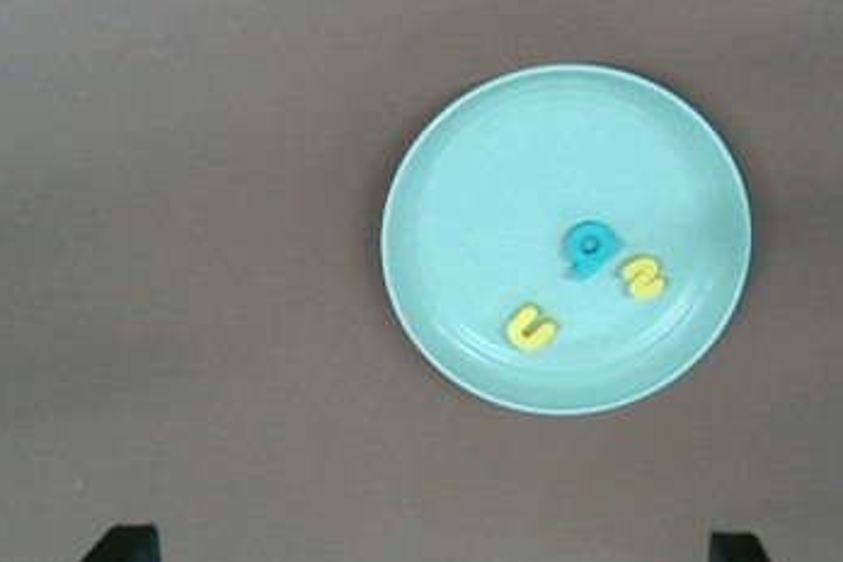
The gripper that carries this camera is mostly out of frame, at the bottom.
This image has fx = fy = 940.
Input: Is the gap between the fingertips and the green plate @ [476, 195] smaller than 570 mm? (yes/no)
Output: yes
